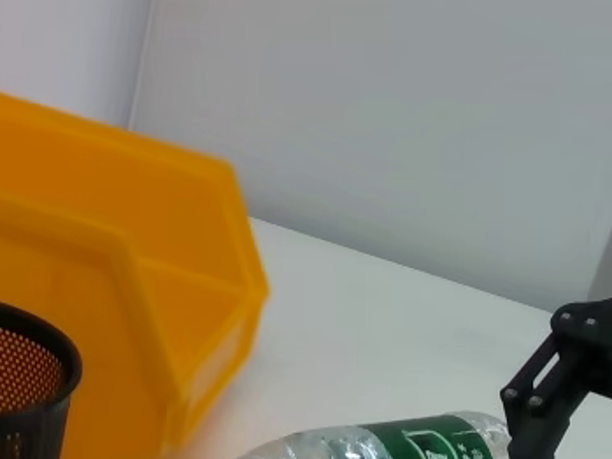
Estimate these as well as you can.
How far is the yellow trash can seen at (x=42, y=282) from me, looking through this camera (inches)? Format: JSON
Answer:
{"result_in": 16.8}
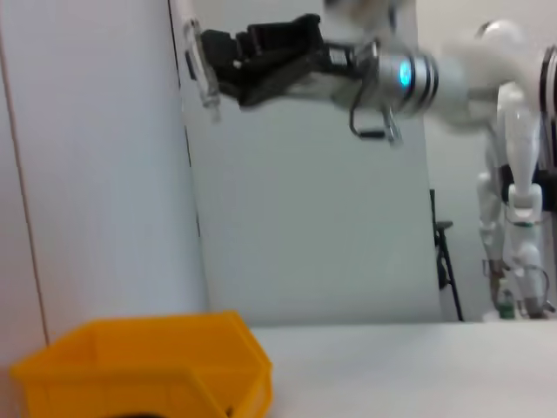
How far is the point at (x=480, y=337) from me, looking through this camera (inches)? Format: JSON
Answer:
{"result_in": 29.2}
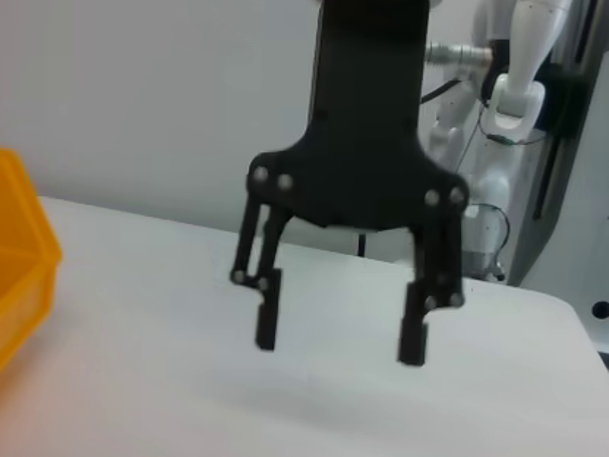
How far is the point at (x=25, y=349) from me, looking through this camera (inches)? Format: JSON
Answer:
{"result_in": 21.4}
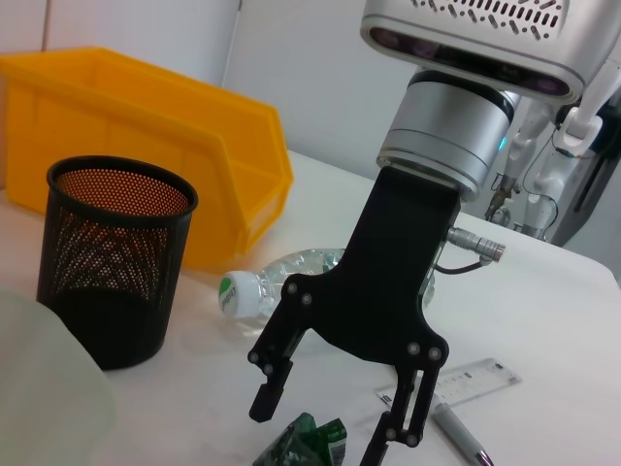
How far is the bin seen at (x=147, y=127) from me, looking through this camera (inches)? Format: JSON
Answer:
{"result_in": 16.9}
